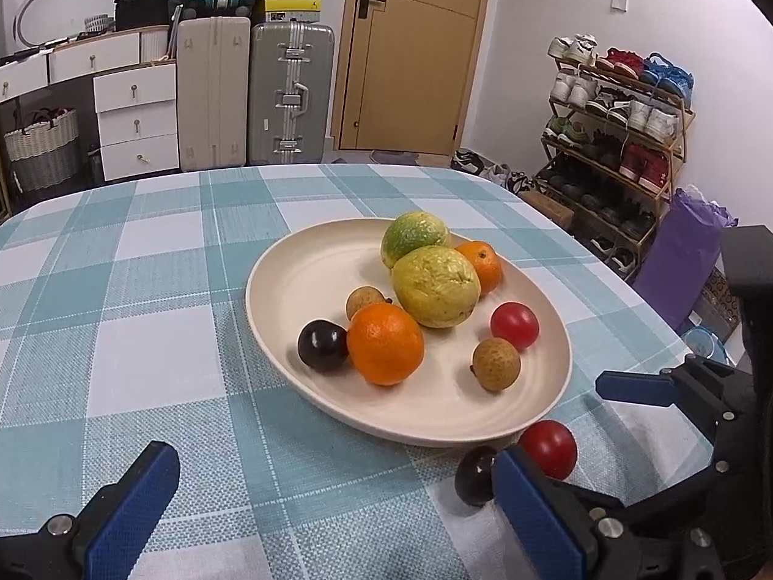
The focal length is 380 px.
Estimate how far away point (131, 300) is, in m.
0.228
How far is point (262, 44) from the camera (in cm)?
115.4
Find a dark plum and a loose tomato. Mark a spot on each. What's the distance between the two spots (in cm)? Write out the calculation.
Dark plum: pixel (323, 345), depth ≈ 18.2 cm
Loose tomato: pixel (549, 449), depth ≈ 14.3 cm
Difference across the image ≈ 11.2 cm
Depth difference = 18.2 - 14.3 = 3.9 cm
Straight-line distance = √(difference across the image² + depth difference²) = √(11.2² + 3.9²) = 11.9 cm
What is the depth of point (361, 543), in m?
0.134
